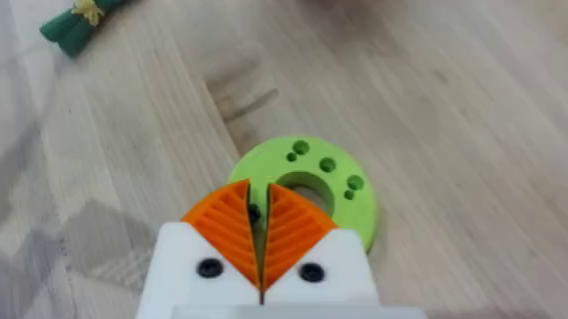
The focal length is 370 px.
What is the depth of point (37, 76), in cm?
31.5
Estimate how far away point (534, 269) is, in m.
0.20
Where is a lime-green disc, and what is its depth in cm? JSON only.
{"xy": [293, 161], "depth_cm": 21.6}
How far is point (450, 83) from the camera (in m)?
0.25
